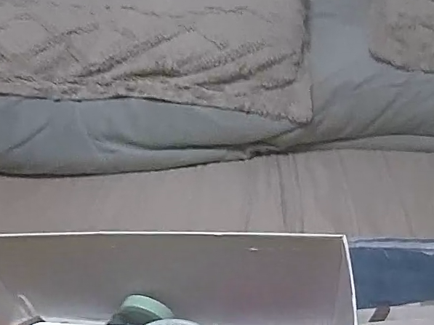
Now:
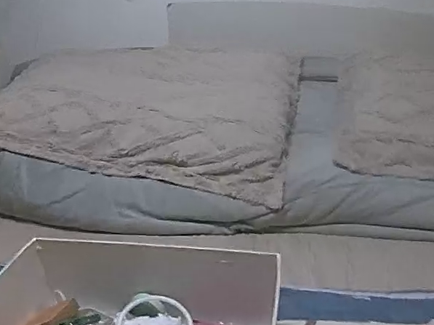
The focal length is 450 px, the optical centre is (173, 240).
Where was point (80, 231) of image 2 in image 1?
[53, 177]
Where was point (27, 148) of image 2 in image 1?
out of view
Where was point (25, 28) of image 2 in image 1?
out of view
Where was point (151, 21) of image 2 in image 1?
out of view
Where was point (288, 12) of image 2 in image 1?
out of view
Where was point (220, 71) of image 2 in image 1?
out of view
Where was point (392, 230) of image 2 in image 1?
out of view
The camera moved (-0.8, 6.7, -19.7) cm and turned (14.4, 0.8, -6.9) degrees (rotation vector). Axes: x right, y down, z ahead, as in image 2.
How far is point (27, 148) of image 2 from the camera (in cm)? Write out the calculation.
In image 1: out of view, so can't triangulate
Estimated depth ≈ 86.3 cm
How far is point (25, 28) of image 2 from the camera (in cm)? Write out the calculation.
In image 1: out of view, so can't triangulate
Estimated depth ≈ 118.4 cm
